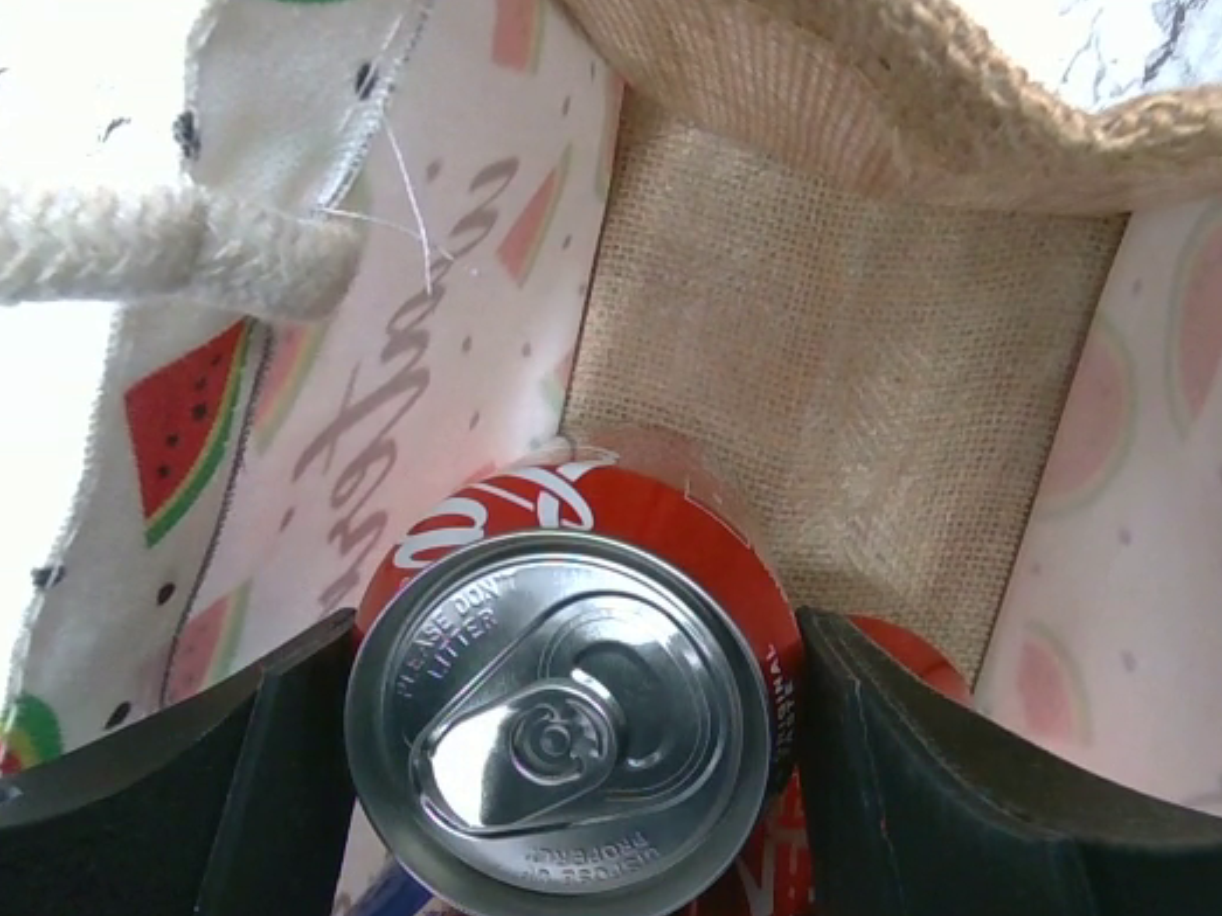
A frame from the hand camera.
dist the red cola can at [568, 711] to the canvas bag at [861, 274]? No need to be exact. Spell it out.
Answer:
Fourteen centimetres.
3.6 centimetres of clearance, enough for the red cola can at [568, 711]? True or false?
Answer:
False.
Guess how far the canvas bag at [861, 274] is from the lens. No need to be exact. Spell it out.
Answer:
Twenty-one centimetres.
